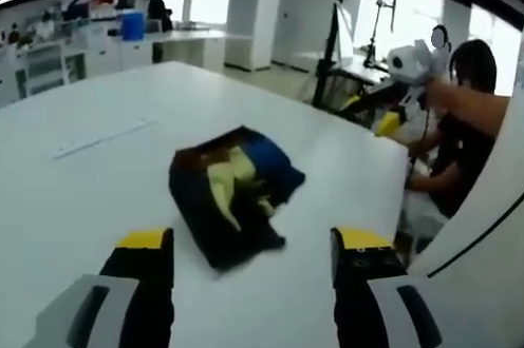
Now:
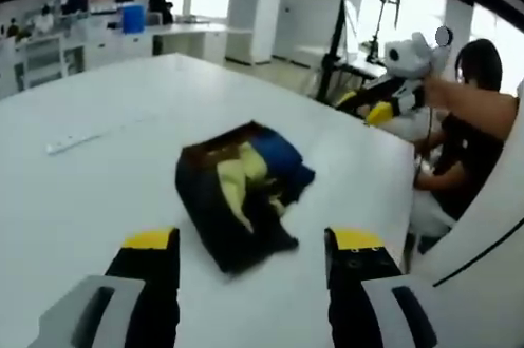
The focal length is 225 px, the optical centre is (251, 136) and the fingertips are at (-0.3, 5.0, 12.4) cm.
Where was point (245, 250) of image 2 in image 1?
[234, 248]
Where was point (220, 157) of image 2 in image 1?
[211, 160]
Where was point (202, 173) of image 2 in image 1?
[194, 175]
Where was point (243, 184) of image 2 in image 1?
[232, 185]
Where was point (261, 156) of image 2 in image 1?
[249, 159]
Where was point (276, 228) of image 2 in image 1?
[264, 227]
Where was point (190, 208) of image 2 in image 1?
[183, 209]
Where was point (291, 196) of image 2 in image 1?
[280, 197]
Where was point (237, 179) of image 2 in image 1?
[226, 181]
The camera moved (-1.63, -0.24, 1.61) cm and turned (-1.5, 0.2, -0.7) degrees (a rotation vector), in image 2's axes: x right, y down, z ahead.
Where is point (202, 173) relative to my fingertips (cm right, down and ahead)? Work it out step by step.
Same point in image 1: (194, 175)
Lens distortion: too large to triangulate
Estimated depth ≈ 24.3 cm
Right of the camera ≈ -5.5 cm
Down from the camera ≈ 4.1 cm
From the fingertips = (right, down, depth) − fingertips = (-5.5, 4.1, 24.3) − (-0.3, 5.0, 12.4) = (-5.2, -0.9, 11.9) cm
Between the fingers? no
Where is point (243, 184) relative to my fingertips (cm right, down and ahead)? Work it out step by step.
Same point in image 1: (232, 185)
Lens distortion: too large to triangulate
Estimated depth ≈ 25.3 cm
Right of the camera = (x − centre x) × depth / focal length = (243 − 251) × 25.3 / 225 = -0.9 cm
Down from the camera = (y − centre y) × depth / focal length = (184 − 136) × 25.3 / 225 = 5.4 cm
From the fingertips = (right, down, depth) − fingertips = (-0.9, 5.4, 25.3) − (-0.3, 5.0, 12.4) = (-0.6, 0.4, 12.9) cm
Between the fingers? no
